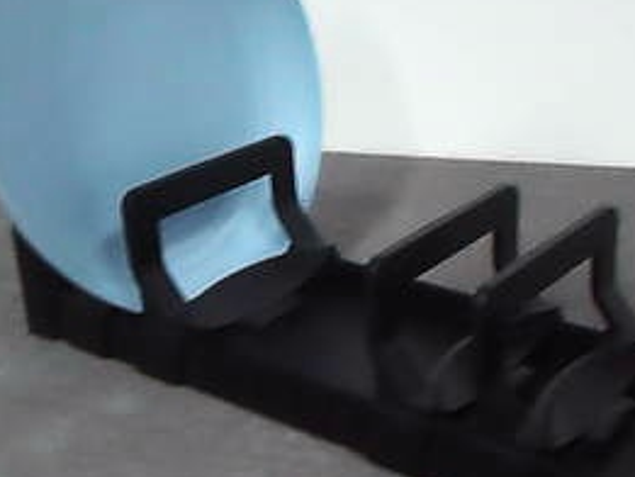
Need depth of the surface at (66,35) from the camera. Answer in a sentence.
Measured from the camera, the surface at (66,35) is 47.6 cm away.

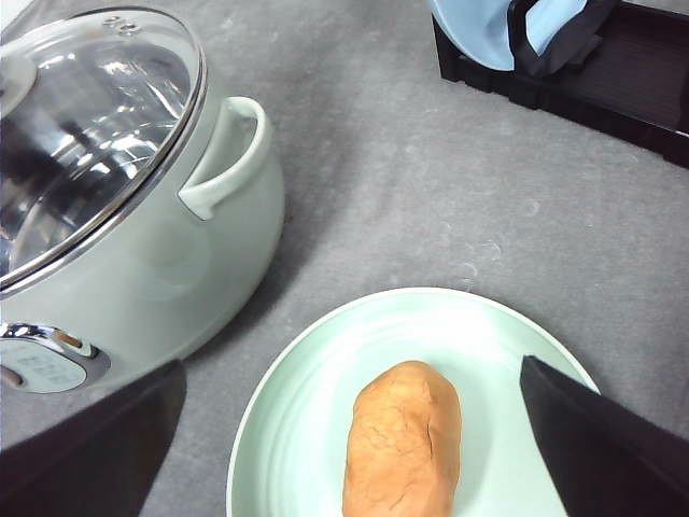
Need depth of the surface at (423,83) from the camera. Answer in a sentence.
Measured from the camera, the surface at (423,83) is 42.8 cm away.

